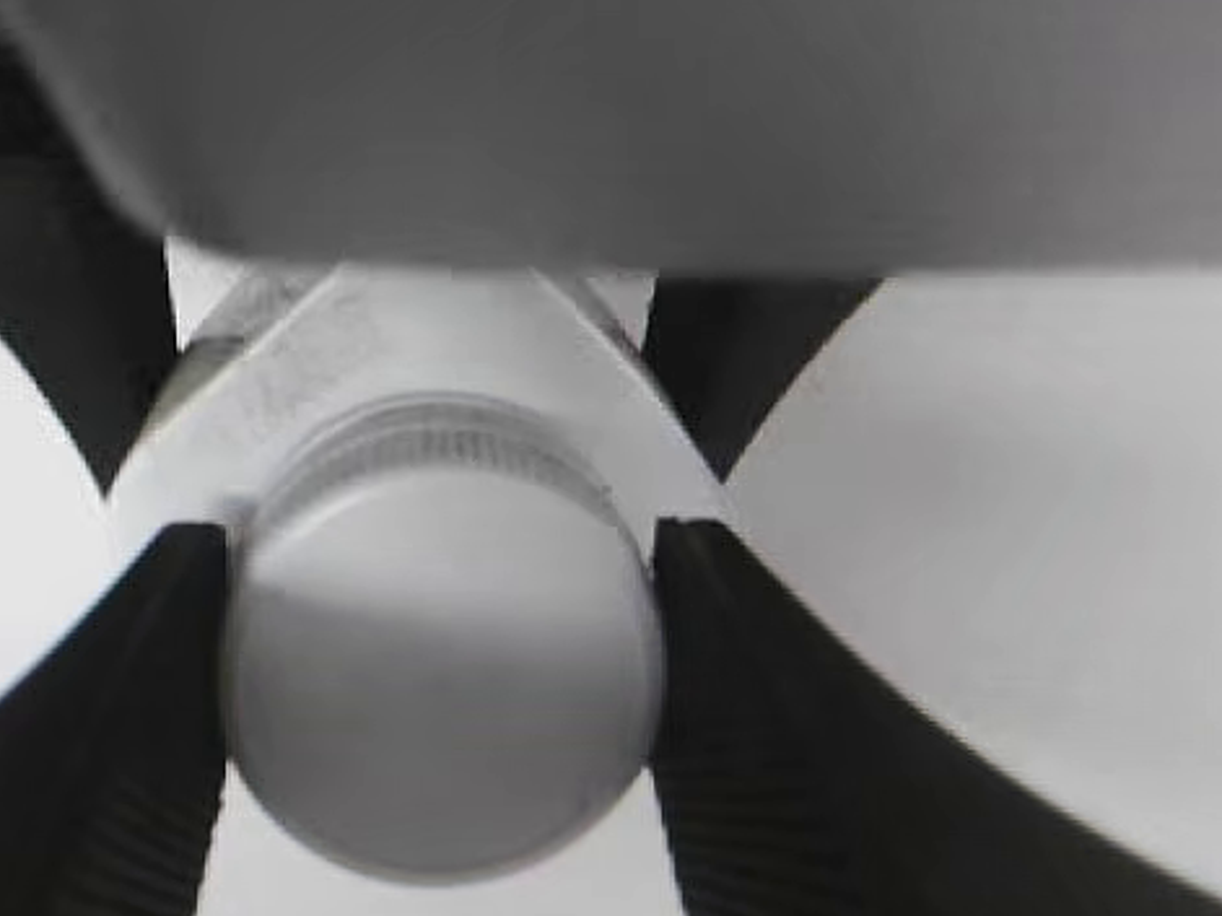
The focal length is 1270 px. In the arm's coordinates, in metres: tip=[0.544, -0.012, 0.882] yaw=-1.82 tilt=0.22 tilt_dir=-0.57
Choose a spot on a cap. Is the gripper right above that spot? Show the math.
Cap: at (439, 675)
Going straight down, the gripper lands at: (445, 622)
Offset right in the image ≈ -0.002 m
Offset up in the image ≈ 0.001 m
Image right, in the arm's axes = (cos(yaw), sin(yaw)) = (cos(-1.82), sin(-1.82)) = (-0.247, -0.969)
Image up, in the arm's axes = (-sin(yaw), cos(yaw)) = (0.969, -0.247)
Move = offset right × image right + offset up × image up = -0.002 × (-0.247, -0.969) + 0.001 × (0.969, -0.247) = (0.001, 0.002) m
New position = tip + move = (0.544, -0.012) + (0.001, 0.002) = (0.545, -0.010) m
Distance to move = √(0.001² + 0.002²) = 0.002 m
Lined up (within 0.02 m)? 0.002 < 0.02, so yes
